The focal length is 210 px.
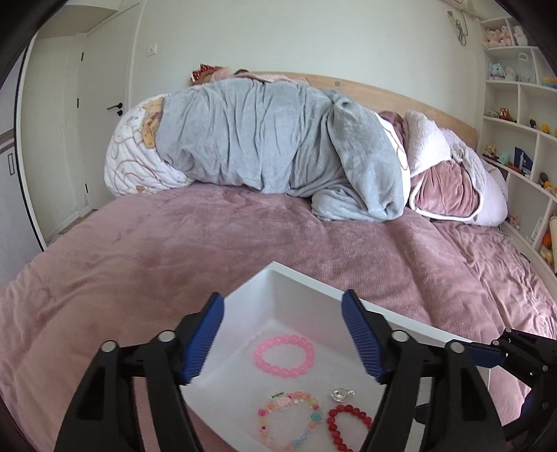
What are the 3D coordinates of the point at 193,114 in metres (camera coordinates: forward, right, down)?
(0.569, -0.284, -0.409)

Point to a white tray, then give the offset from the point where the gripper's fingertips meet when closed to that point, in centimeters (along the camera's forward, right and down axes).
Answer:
[306,289], offset (10.5, 2.9, 2.0)

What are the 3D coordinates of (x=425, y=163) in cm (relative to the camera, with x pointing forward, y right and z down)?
(58.1, 50.2, -26.4)

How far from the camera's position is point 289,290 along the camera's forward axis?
254mm

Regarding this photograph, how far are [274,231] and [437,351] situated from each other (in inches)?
18.37

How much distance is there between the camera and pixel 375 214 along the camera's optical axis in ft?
1.80

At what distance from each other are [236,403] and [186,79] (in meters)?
1.57

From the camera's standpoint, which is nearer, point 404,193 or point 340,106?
point 404,193

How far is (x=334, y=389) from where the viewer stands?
0.682ft

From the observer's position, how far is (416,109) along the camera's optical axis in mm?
894

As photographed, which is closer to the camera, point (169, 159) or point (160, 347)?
point (160, 347)

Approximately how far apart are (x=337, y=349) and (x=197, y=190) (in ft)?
2.19

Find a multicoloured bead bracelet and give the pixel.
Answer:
[289,422]

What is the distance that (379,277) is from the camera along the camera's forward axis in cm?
36.1

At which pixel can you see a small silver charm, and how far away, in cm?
[342,395], 19.9 cm

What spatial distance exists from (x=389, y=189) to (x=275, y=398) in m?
0.53

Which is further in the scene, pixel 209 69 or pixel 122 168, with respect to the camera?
pixel 209 69

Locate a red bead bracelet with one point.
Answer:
[348, 429]

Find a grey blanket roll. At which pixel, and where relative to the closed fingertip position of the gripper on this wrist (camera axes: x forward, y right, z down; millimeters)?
(278, 138), offset (492, -6, -355)

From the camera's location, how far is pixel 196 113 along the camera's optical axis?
57.1cm

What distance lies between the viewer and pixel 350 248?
450 millimetres

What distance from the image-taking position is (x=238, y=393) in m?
0.20

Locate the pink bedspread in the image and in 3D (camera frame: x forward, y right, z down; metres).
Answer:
[139,264], at (0.360, -0.283, 0.048)
